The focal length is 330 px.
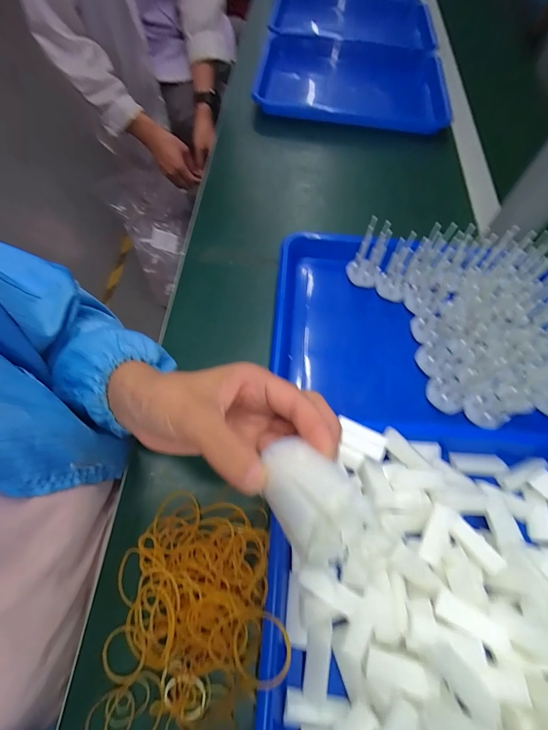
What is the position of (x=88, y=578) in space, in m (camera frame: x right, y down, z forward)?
(-0.146, 0.169, 0.258)

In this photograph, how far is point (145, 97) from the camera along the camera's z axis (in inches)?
34.71

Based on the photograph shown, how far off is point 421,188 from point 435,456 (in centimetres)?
52.1

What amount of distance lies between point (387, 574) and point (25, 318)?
342 mm

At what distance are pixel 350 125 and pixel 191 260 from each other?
1.289 ft

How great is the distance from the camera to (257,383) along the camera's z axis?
20.7 cm

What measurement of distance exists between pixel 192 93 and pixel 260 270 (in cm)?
75.7

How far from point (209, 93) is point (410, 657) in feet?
3.615

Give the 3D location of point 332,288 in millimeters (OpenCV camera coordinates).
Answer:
(76, -97, 423)

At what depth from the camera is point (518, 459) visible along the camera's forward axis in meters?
0.313

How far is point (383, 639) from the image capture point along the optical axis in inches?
8.74

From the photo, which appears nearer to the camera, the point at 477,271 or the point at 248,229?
the point at 477,271

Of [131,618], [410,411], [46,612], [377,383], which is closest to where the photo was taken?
[46,612]

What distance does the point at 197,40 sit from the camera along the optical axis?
0.849 m

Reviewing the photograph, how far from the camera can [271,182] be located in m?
0.487

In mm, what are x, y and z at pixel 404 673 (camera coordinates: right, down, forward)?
(87, 204, 206)

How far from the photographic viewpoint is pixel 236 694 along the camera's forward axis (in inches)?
9.08

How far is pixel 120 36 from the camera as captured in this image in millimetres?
777

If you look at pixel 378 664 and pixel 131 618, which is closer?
pixel 378 664

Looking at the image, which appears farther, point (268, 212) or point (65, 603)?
point (268, 212)

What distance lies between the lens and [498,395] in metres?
0.323

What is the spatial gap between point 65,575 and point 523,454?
0.400 m

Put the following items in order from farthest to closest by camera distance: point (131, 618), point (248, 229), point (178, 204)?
point (178, 204)
point (248, 229)
point (131, 618)
